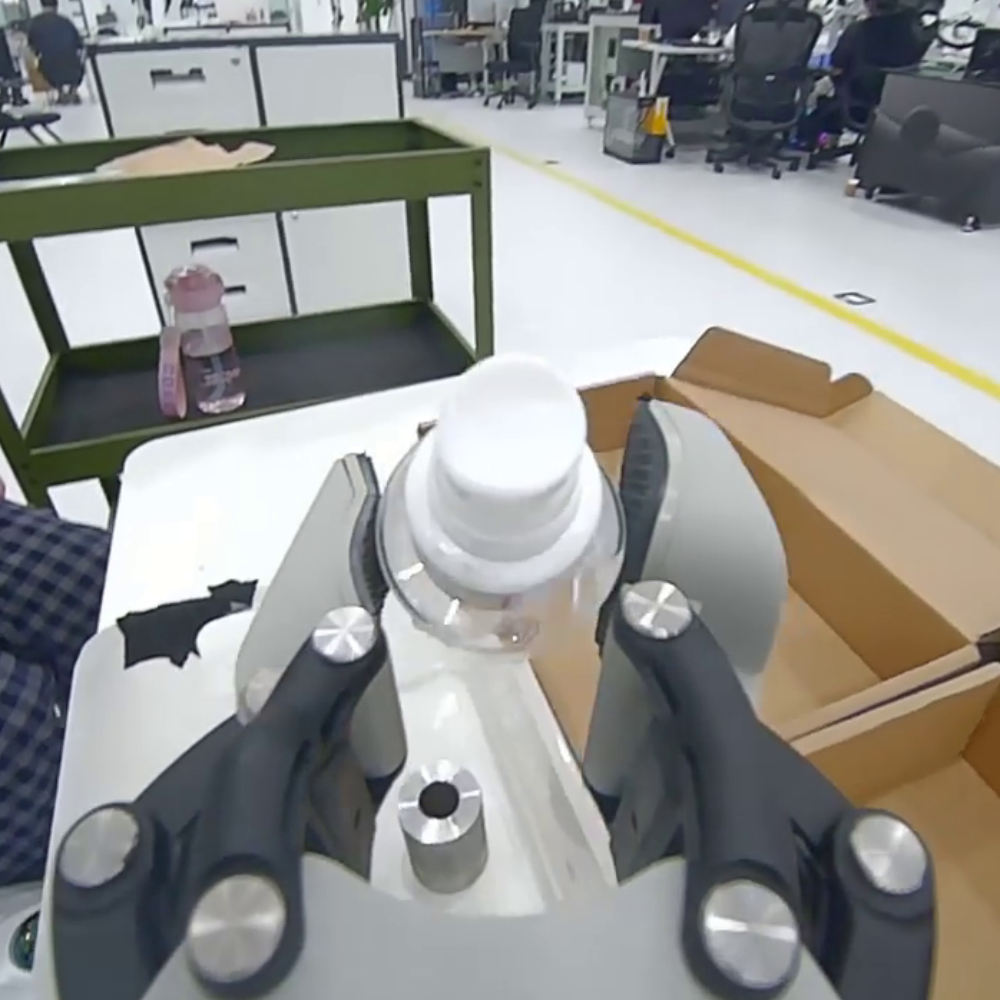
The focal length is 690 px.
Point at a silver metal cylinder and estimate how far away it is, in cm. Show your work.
Pixel: (441, 800)
Edges: (401, 831), (484, 823)
Size in pixels = √((484 - 401)² + (831 - 823)²) = 83 px
True size ≈ 3.6 cm
Depth = focal length · true size / size in pixels = 690 · 3.6 / 83 = 29.9 cm
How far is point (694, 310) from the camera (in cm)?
247.6
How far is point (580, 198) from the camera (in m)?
3.854
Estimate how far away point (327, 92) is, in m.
1.873
